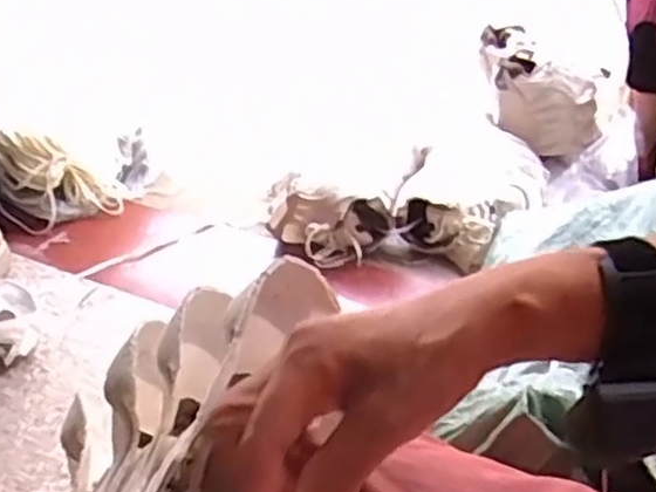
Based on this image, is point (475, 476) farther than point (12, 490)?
No

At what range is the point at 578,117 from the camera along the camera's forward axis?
1.636 m

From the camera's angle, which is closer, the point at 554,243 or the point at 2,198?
the point at 554,243

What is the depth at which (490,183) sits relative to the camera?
52.92 inches

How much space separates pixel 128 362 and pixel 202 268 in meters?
1.086

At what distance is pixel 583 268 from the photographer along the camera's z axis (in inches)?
12.90

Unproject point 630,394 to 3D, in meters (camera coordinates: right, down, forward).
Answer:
(0.129, 0.063, 0.322)

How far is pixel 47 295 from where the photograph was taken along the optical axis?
4.657 feet

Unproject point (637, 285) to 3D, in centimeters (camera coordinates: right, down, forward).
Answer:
(13.3, 1.7, 32.3)

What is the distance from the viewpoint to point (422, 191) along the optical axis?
4.372 feet

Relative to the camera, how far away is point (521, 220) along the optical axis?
123.9 cm

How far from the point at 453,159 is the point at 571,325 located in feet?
3.615

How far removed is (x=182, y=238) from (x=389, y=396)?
1213mm

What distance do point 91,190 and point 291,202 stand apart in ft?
1.607

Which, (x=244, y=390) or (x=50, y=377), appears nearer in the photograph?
(x=244, y=390)

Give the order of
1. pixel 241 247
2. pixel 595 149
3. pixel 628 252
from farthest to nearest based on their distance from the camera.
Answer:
1. pixel 595 149
2. pixel 241 247
3. pixel 628 252

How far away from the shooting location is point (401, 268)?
1.332 meters

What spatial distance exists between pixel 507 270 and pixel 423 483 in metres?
0.180

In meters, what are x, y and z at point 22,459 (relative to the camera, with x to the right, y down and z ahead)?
(-0.421, 0.297, 1.111)

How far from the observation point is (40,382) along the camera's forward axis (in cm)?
124.3

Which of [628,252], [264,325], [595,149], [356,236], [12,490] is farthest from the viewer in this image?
[595,149]

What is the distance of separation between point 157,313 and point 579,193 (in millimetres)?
849

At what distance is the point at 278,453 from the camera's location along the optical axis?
1.013 feet
